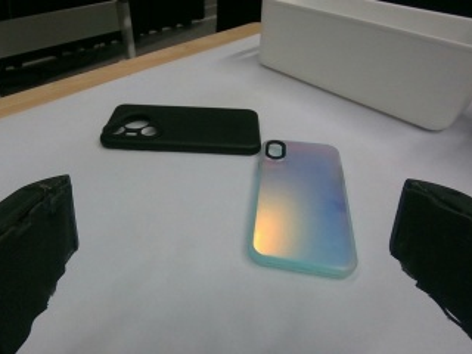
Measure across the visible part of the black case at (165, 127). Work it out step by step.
Real size ≈ 16.0 cm
Edge pixels: (105, 125), (259, 132)
Size in the image = sqrt((259 - 105)^2 + (132 - 125)^2) = 154 px
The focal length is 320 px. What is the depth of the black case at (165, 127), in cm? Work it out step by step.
Distance from the camera = focal length * real size / size in the image = 320 * 16.0 / 154 = 33.2 cm
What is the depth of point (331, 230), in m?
0.238
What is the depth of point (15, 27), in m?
1.445
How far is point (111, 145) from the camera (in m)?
0.324
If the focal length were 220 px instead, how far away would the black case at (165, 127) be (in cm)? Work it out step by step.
Distance from the camera = focal length * real size / size in the image = 220 * 16.0 / 154 = 22.9 cm
